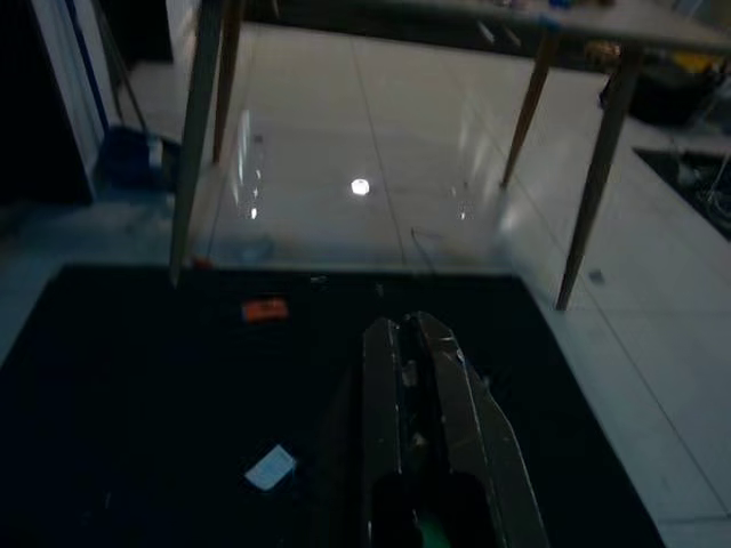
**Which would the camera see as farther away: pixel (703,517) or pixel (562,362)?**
pixel (562,362)

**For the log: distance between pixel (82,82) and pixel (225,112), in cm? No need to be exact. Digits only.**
37

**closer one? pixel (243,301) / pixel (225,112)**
pixel (243,301)

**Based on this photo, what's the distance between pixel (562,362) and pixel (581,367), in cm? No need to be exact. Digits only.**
5

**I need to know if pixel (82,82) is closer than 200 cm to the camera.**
Yes

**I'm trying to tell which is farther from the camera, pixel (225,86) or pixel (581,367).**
pixel (225,86)

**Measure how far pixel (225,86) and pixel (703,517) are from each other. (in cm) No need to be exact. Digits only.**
153

